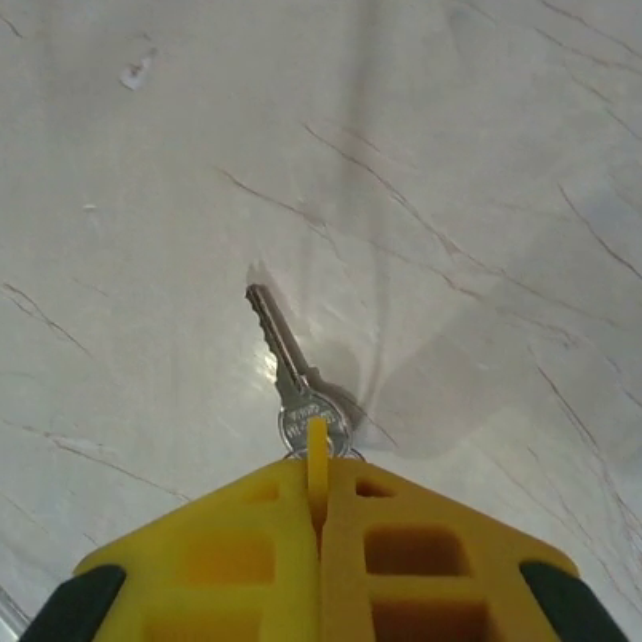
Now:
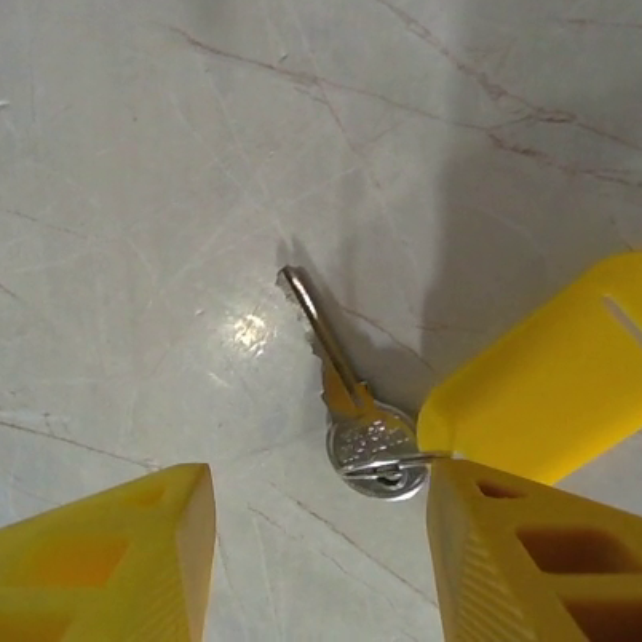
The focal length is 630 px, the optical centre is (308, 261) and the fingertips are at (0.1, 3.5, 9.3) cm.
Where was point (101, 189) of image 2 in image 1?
[159, 279]
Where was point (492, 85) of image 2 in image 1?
[448, 243]
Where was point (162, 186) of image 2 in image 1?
[205, 283]
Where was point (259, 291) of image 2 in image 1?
[270, 370]
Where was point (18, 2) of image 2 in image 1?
[111, 137]
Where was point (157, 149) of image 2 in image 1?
[204, 255]
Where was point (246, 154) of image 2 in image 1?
[270, 268]
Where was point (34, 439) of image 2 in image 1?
[89, 463]
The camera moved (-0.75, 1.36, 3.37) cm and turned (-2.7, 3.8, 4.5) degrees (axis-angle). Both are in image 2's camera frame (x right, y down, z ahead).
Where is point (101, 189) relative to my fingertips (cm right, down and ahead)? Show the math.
Match in image 1: (159, 279)
Lens distortion: small
Corrected for the turn = (159, 279) rotated by (2.7, -3.8, -4.5) degrees = (115, 263)
Shift in y = 263 - 189 = 74 px
Pixels from centre = 263 - 261 = 2 px
Depth = (focal length · move down - pixels from centre · move ahead) / shift = (630 · 1.36 - 2 · 3.37) / 74 = (856.8 - 6.74) / 74 = 850.06 / 74 = 11.5 cm
Right of the camera = (x - centre x) · depth / focal length = (101 - 308) · 11.5 / 630 = -3.8 cm
Down from the camera = (y - centre y) · depth / focal length = (189 - 261) · 11.5 / 630 = -1.3 cm
From the fingertips = (right, down, depth) - fingertips = (-3.8, -1.3, 11.5) - (0.1, 3.5, 9.3) = (-3.9, -4.8, 2.2) cm
Between the fingers? no
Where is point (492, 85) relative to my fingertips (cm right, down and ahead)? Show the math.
Match in image 1: (448, 243)
Lens distortion: small
Corrected for the turn = (448, 243) rotated by (2.7, -3.8, -4.5) degrees = (402, 204)
Shift in y = 204 - 85 = 119 px
Pixels from centre = 204 - 261 = -57 px
Depth = (focal length · move down - pixels from centre · move ahead) / shift = (630 · 1.36 - (-57) · 3.37) / 119 = (856.8 - (-192.09)) / 119 = 1048.89 / 119 = 8.8 cm
Right of the camera = (x - centre x) · depth / focal length = (492 - 308) · 8.8 / 630 = 2.6 cm
Down from the camera = (y - centre y) · depth / focal length = (85 - 261) · 8.8 / 630 = -2.5 cm
From the fingertips = (right, down, depth) - fingertips = (2.6, -2.5, 8.8) - (0.1, 3.5, 9.3) = (2.5, -6.0, -0.5) cm
Between the fingers? no
